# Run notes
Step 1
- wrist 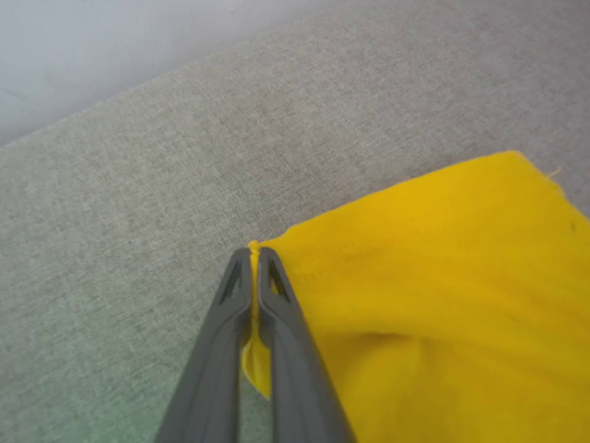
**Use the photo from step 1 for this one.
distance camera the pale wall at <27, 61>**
About 0.17 meters from the camera.

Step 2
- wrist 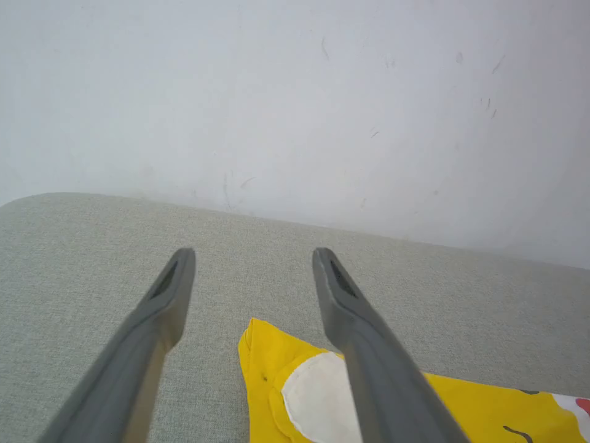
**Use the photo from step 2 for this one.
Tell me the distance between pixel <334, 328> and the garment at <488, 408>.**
About 0.24 meters.

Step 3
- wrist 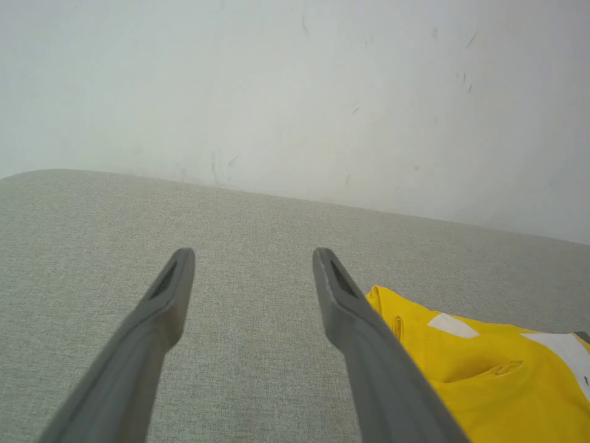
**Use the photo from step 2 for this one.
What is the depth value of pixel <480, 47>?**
It's about 0.45 meters away.

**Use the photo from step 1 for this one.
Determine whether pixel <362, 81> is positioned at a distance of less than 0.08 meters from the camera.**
No

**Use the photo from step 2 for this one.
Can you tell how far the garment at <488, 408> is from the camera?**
It's about 0.24 meters away.

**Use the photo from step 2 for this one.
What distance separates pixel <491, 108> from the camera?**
0.51 meters, roughly.

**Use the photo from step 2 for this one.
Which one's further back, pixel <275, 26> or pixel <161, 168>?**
Looks like pixel <161, 168>.

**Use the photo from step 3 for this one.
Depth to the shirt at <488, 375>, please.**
0.22 meters from the camera.

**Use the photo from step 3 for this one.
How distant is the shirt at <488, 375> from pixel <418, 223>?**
They're about 0.29 meters apart.

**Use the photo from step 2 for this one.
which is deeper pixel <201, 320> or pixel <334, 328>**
The more distant is pixel <201, 320>.

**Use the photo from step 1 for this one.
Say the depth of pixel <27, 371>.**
The depth is 0.08 meters.

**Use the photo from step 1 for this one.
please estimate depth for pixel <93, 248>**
Roughly 0.10 meters from the viewpoint.

